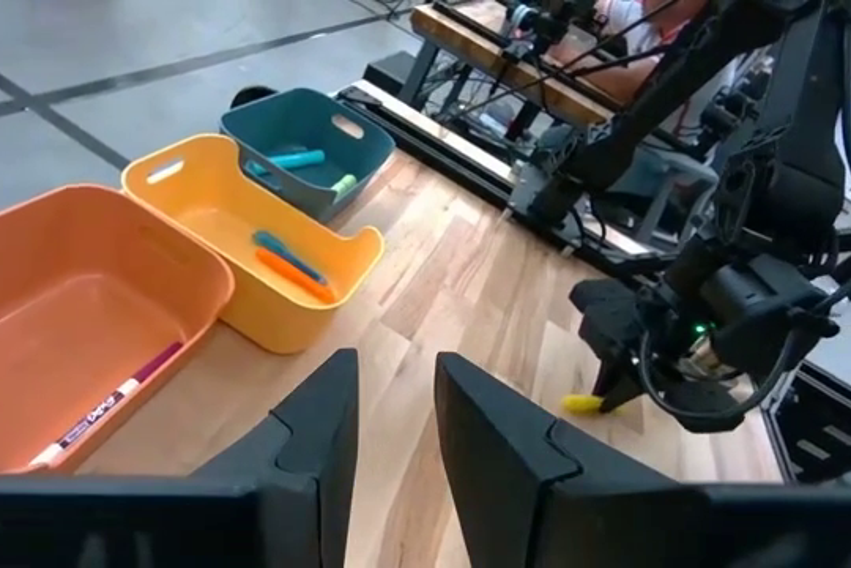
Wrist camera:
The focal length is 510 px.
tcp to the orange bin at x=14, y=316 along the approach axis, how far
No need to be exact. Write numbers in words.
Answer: twenty-three centimetres
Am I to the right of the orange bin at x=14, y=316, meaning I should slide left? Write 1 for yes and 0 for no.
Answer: 1
